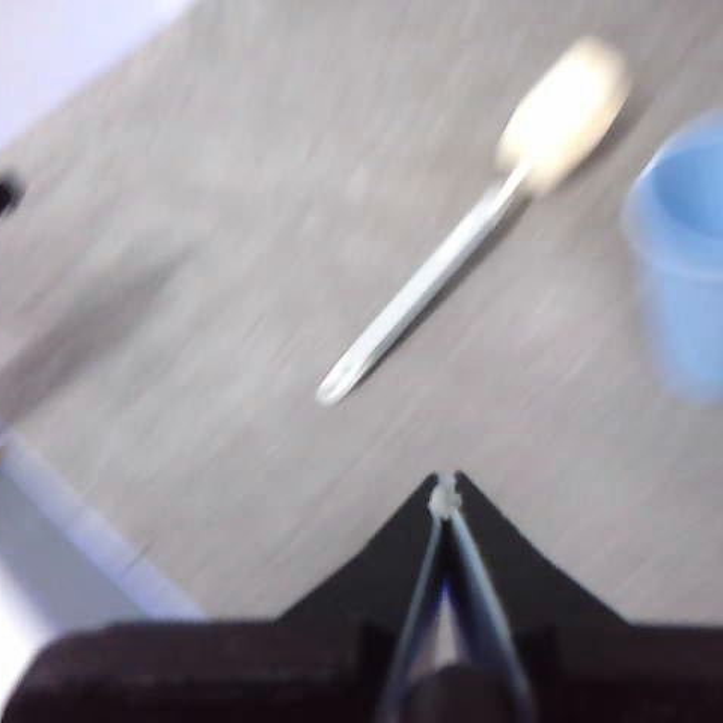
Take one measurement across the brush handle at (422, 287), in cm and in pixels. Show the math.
True span ≈ 20.7 cm
Endpoints: (320, 402), (526, 170)
Span in pixels = √((526 − 320)² + (402 − 170)²) = 310 px
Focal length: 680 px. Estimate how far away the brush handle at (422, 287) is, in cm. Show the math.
Depth = focal length × true span / span in pixels = 680 × 20.7 / 310 = 45.4 cm
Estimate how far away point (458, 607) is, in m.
0.109
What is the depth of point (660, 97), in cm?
50.0
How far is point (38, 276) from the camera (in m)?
0.567
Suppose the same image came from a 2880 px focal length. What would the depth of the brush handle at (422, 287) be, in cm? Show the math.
Depth = focal length × true span / span in pixels = 2880 × 20.7 / 310 = 192.3 cm
